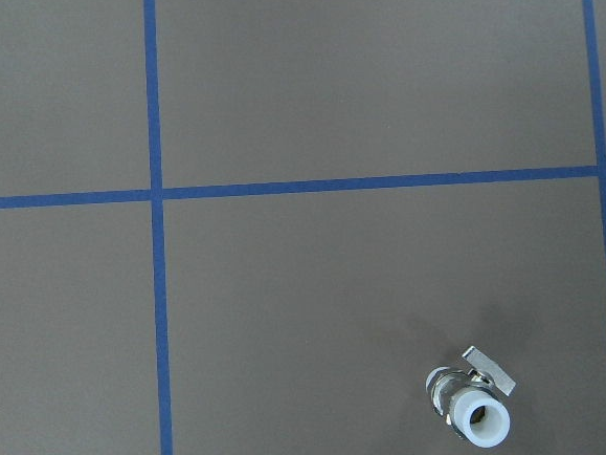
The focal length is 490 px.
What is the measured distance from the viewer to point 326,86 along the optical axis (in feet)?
1.43

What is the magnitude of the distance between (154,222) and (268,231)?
0.328ft

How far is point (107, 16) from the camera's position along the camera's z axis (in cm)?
43.8

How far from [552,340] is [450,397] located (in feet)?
0.44

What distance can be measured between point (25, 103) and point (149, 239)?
0.16m

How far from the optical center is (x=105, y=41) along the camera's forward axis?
0.44 m

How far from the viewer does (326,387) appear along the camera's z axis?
0.42 metres

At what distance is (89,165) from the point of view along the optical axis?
0.43 metres

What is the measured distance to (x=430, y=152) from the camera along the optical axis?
434 millimetres

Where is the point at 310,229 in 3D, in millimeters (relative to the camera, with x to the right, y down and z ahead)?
(7, 1, 431)

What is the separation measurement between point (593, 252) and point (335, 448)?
0.946ft

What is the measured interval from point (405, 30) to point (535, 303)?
0.891 ft

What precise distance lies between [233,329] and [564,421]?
0.994 feet

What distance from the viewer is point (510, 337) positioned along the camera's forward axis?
42.8 centimetres

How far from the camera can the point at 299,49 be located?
438mm

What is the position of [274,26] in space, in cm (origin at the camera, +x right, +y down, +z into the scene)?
(-2.6, -18.1, 43.8)

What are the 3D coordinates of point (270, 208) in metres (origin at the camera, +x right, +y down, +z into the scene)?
(-0.029, -0.017, 0.431)

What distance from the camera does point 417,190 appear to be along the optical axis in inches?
17.03
